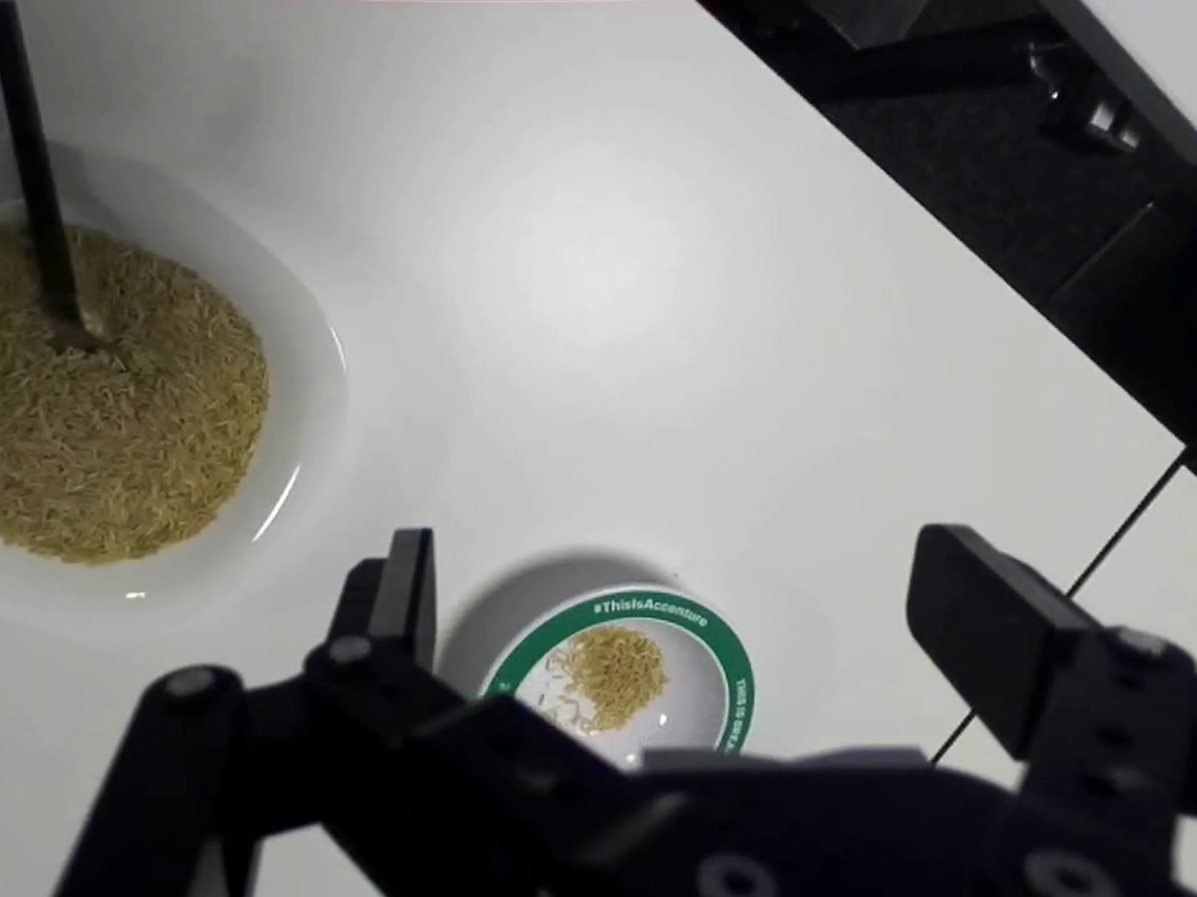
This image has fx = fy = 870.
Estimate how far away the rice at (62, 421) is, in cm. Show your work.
Actual size ≈ 15.2 cm
Opposite edges: (13, 545), (133, 246)
Size in pixels = √((133 − 13)² + (545 − 246)²) = 322 px
Depth = focal length × actual size ÷ size in pixels = 870 × 15.2 ÷ 322 = 41.1 cm
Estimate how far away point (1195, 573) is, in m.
0.606
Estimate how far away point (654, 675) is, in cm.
51.7
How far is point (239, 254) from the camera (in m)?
0.383
